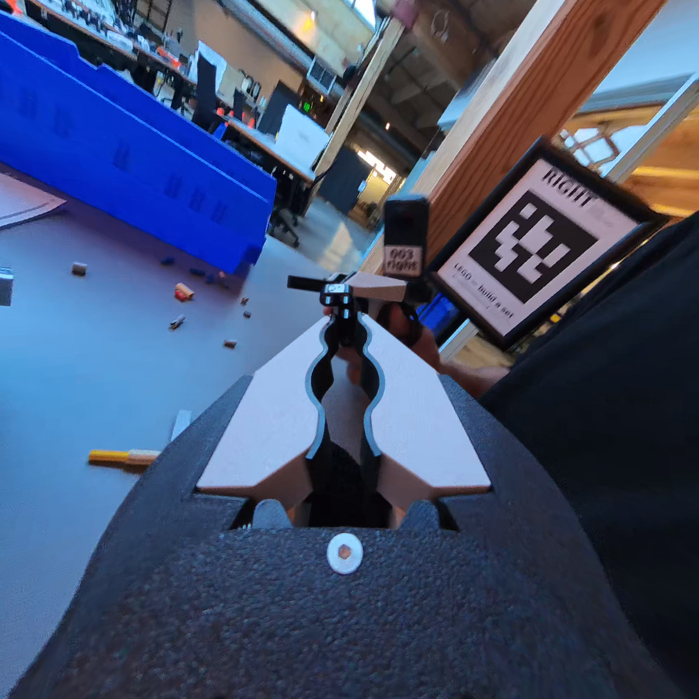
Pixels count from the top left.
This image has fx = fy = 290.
### Between point x=25, y=253 and point x=49, y=576, which is nearer the lens?
point x=49, y=576

### Can you tell me whether point x=579, y=463 or point x=624, y=23 is closer to the camera?
point x=579, y=463

### Guess how far point x=54, y=321 is from the lens. Report lengths in inches. No need to be exact. Number only.
7

### At what distance from the camera does point x=688, y=393 appear (inches)? No need to be exact. Number only.
7

### Is the separation between point x=580, y=505 and the camera under 18 in?
Yes.

### If you stretched a string from point x=580, y=505 straight to point x=688, y=393, how long would it be (inches)? No need to be exact. Number only.
4

